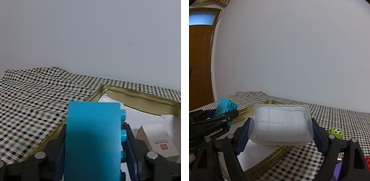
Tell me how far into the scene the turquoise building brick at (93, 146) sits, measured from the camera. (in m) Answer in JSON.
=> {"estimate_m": 0.089}
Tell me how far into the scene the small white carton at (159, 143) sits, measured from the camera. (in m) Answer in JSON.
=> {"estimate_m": 0.176}
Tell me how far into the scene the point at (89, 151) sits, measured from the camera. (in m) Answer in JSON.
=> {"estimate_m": 0.088}
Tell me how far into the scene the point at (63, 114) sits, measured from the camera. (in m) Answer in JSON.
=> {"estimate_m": 0.273}
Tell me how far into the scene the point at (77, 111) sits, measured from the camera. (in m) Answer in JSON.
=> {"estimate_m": 0.101}
